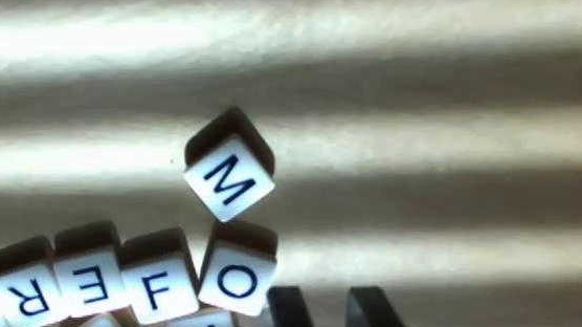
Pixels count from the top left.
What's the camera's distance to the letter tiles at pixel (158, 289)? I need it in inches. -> 8.4 inches.
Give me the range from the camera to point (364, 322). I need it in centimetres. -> 15.6 centimetres.
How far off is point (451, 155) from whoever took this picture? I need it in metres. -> 0.217 metres.
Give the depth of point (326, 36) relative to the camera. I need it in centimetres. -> 20.5 centimetres.
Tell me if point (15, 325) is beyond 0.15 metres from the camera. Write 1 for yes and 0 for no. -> 1
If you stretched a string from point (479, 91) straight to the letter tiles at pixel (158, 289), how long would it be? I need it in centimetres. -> 10.2 centimetres.
